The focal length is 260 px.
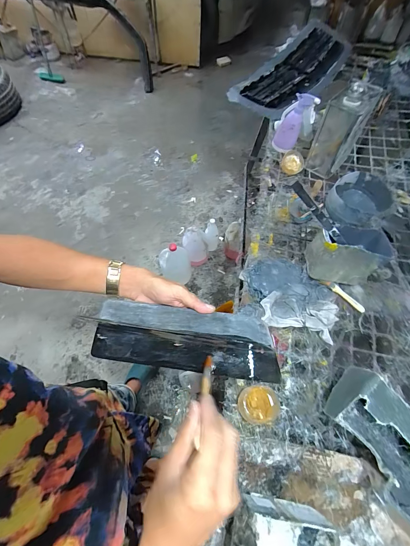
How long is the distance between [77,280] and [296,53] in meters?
1.383

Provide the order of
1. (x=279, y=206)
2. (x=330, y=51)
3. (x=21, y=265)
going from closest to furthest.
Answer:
(x=21, y=265) → (x=279, y=206) → (x=330, y=51)

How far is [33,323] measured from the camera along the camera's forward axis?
1351 millimetres

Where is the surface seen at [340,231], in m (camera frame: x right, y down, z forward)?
(0.361, -0.111, 0.693)

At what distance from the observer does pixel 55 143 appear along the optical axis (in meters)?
2.024

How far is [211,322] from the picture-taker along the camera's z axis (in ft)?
1.270

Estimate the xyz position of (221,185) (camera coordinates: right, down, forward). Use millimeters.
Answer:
(117, -639, 1893)

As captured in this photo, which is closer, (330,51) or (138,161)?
(330,51)

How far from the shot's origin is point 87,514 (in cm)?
25.3

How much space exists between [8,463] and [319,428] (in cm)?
61.5

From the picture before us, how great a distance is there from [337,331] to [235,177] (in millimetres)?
1495

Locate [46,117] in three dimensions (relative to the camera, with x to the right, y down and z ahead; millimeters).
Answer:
(-1277, -1254, 2098)

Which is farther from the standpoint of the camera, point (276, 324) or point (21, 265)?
point (276, 324)

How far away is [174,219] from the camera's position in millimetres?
1739

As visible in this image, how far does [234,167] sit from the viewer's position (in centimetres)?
198.0

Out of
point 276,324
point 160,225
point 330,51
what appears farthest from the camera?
point 160,225

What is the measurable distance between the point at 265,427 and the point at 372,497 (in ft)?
0.807

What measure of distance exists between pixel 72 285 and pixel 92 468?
24.0 centimetres

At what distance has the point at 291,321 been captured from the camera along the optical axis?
0.697 metres

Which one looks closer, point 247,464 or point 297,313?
point 247,464

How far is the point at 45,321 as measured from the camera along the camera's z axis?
135.8 centimetres

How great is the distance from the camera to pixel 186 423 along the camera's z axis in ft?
0.817

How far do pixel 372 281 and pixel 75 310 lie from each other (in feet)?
4.445
